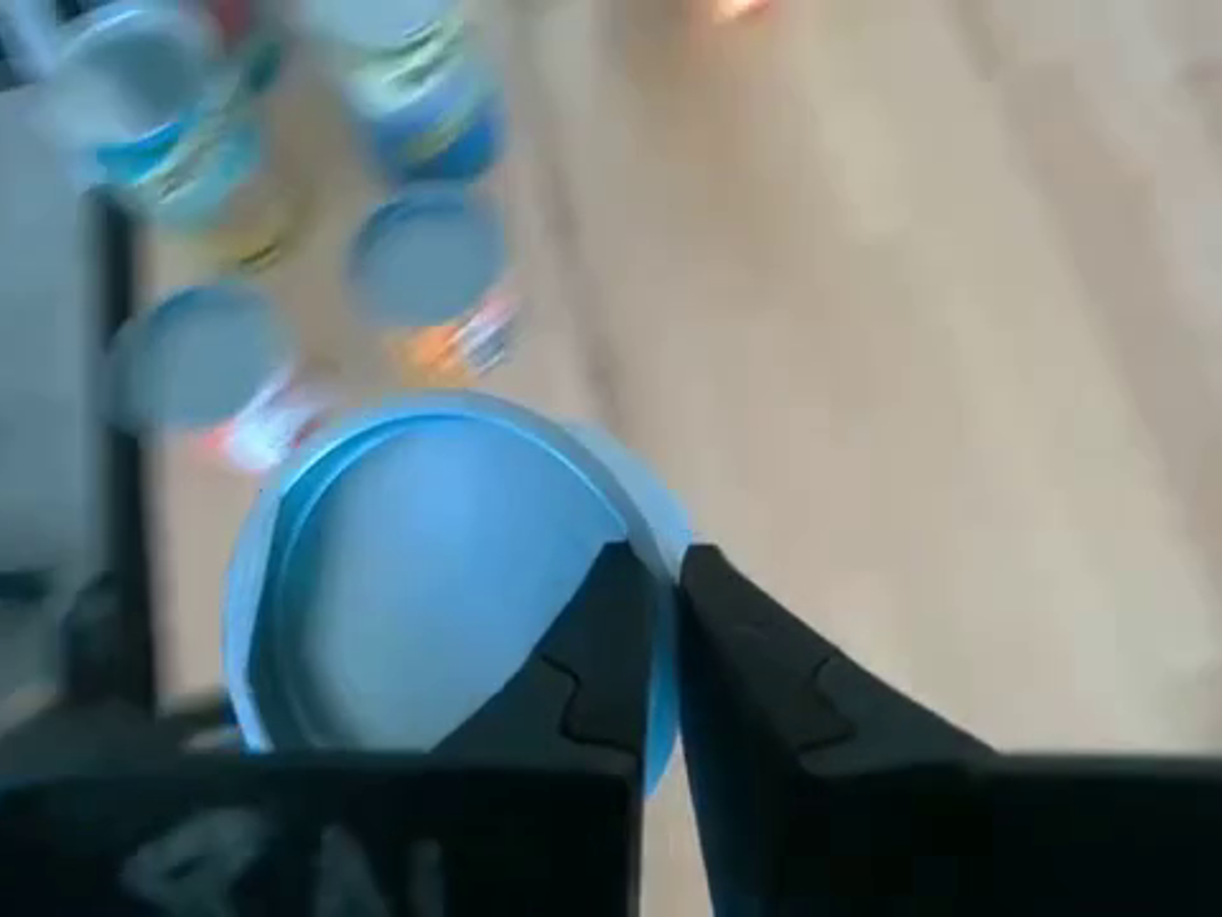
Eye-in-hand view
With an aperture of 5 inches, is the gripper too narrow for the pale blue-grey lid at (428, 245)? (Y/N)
N
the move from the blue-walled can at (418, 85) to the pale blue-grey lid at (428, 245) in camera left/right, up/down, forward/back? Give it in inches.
Right by 0.1 inches, then down by 2.5 inches, then forward by 0.3 inches
